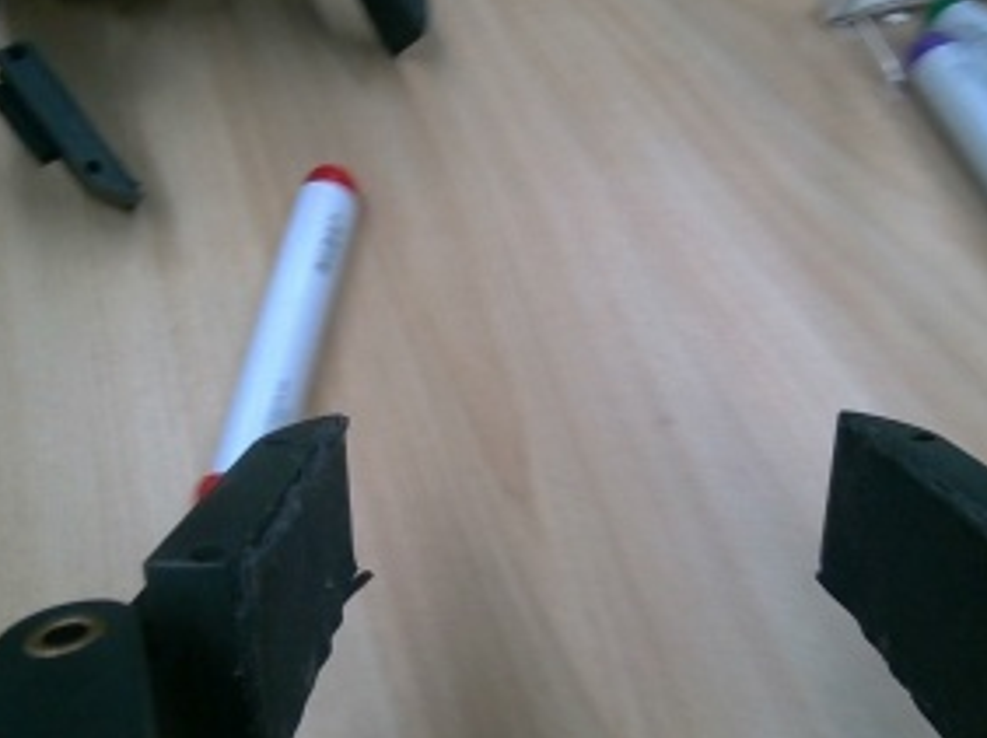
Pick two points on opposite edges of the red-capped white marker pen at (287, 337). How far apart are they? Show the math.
Actual size ≈ 1.5 cm
Endpoints: (257, 327), (320, 348)
Apparent size = √((320 − 257)² + (348 − 327)²) = 66 px
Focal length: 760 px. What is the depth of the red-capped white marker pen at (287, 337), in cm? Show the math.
Distance = focal length × actual size / apparent size = 760 × 1.5 / 66 = 17.3 cm
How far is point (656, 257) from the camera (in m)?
0.201
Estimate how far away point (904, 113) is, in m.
0.233
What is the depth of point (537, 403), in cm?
17.9
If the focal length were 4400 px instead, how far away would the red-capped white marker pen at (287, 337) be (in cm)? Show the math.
Distance = focal length × actual size / apparent size = 4400 × 1.5 / 66 = 100.0 cm
